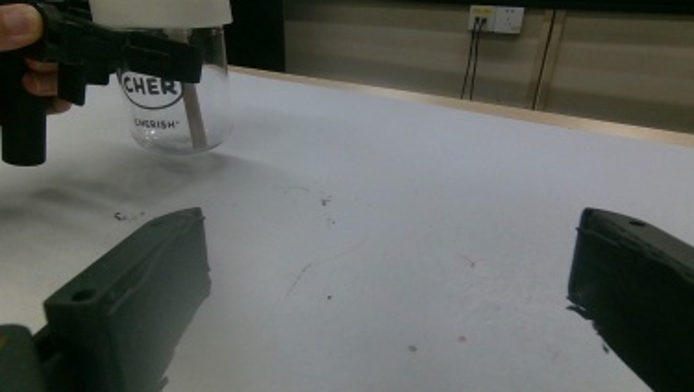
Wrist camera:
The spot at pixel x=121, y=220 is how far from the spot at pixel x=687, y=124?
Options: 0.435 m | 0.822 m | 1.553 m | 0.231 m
1.553 m
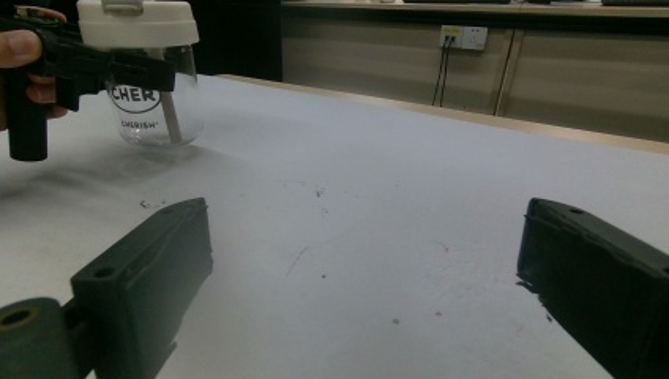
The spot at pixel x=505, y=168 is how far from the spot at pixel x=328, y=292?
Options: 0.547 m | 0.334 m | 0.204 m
0.204 m
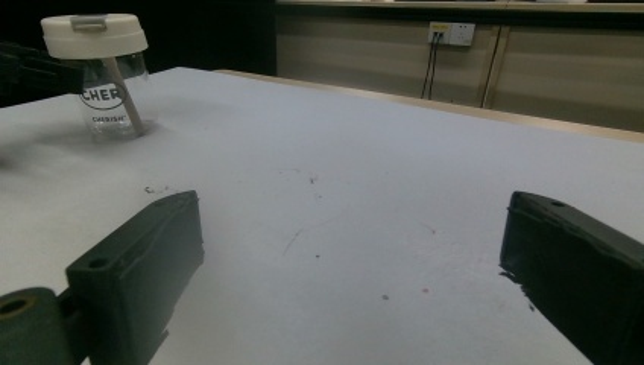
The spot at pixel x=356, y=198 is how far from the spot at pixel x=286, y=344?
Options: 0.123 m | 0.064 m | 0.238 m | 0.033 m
0.123 m
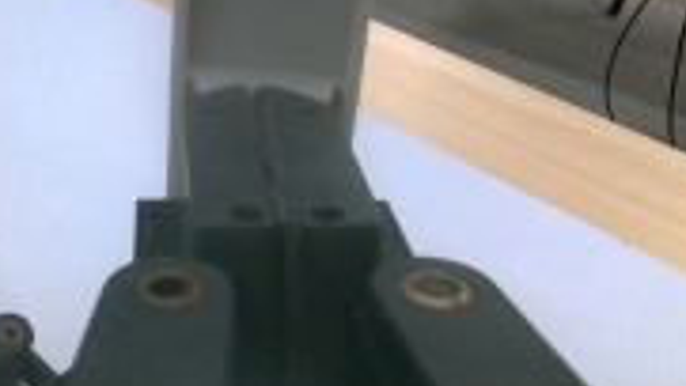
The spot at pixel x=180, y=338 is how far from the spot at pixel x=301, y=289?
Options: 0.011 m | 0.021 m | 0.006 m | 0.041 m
0.021 m
